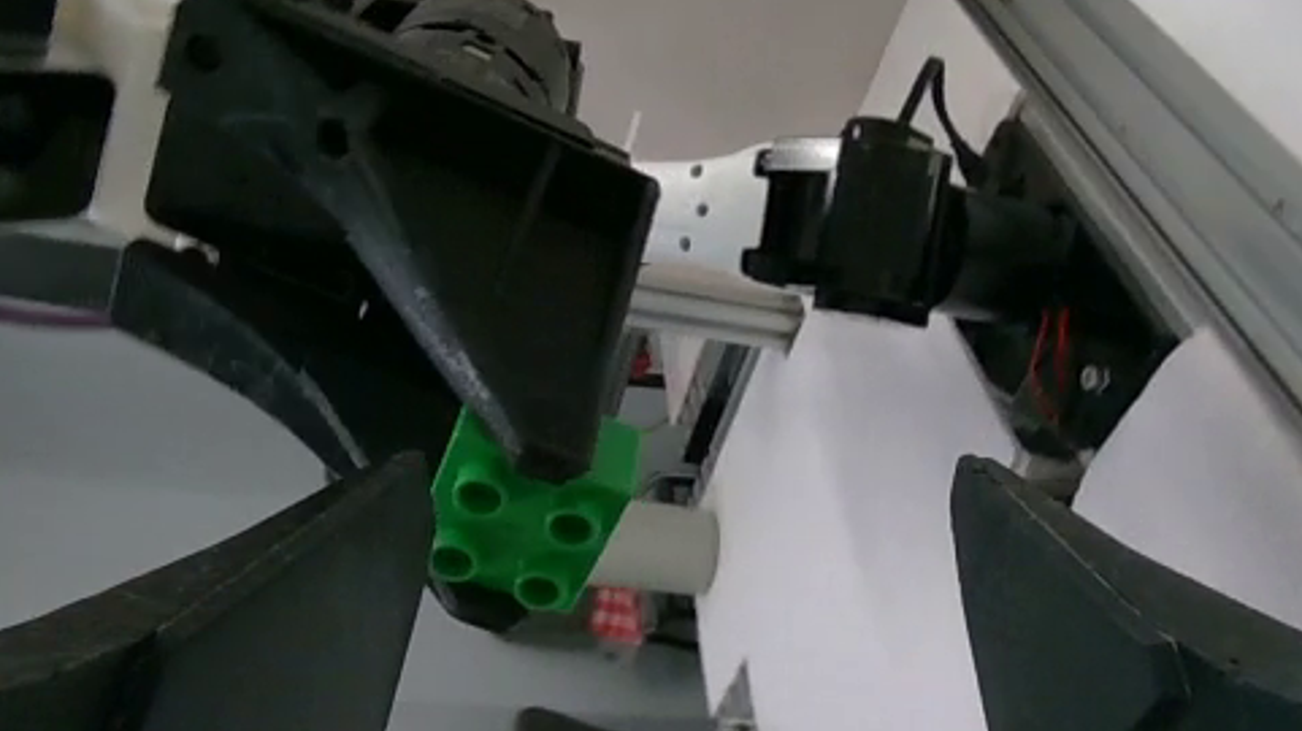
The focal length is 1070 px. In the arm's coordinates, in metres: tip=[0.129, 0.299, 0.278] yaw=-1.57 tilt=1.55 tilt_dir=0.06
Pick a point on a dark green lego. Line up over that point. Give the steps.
Dark green lego: pixel (523, 537)
Going straight down, the gripper lands: right of the picture
Error right in the picture ≈ -0.037 m
Error up in the picture ≈ 0.005 m
Picture right, in the arm's axes = (cos(yaw), sin(yaw)) = (cos(-1.57), sin(-1.57)) = (0.001, -1.000)
Picture up, in the arm's axes = (-sin(yaw), cos(yaw)) = (1.000, 0.001)
Move = error right × picture right + error up × picture up = -0.037 × (0.001, -1.000) + 0.005 × (1.000, 0.001) = (0.005, 0.037) m
Target = tip + move = (0.129, 0.299) + (0.005, 0.037) = (0.134, 0.336) m
Distance to move = √(0.005² + 0.037²) = 0.037 m
Already lined up (within 0.02 m)? 0.037 ≥ 0.02, so no
